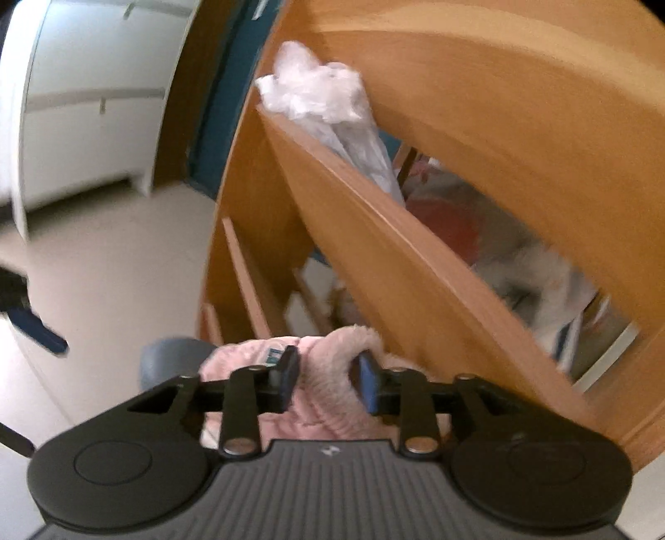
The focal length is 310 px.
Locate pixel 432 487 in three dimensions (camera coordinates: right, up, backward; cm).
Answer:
(1.8, -3.7, -4.6)

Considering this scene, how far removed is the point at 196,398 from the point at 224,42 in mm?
1374

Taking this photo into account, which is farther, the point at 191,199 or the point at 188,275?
the point at 191,199

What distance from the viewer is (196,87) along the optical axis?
97.3 cm

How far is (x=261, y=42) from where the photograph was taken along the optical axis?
35.80 inches

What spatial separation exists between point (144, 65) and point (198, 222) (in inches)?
24.47

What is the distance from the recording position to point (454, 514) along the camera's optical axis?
38 mm

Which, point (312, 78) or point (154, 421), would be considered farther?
point (312, 78)

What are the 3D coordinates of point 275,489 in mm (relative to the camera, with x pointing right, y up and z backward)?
(-10, -36, -45)

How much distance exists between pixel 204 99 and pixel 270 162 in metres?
1.036

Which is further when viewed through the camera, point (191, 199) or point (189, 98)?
point (191, 199)

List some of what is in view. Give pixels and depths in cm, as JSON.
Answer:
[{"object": "blue-grey slipper", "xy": [175, 362], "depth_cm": 23.8}]

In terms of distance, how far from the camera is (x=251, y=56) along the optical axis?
947 mm

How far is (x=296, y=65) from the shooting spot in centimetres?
22.9

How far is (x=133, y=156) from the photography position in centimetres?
87.8

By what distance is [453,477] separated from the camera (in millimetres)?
47

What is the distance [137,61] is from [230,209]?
31.96 inches

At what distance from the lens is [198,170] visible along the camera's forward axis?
123.1 cm
